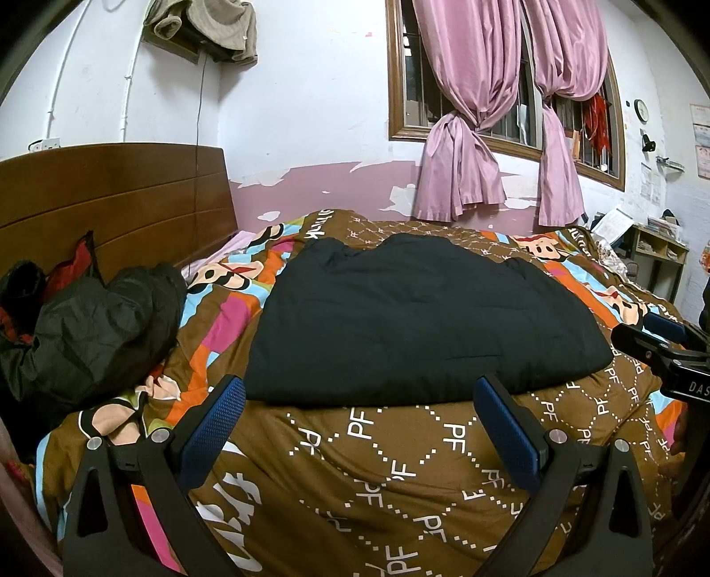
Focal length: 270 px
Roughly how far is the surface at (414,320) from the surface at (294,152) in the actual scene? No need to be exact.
~127 cm
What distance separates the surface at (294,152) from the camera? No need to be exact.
The depth is 121 cm.
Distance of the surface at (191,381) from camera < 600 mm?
Yep
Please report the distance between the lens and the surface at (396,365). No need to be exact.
25 cm, roughly.
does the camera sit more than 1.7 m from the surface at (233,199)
Nope
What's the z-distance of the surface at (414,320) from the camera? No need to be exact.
Roughly 28 cm.
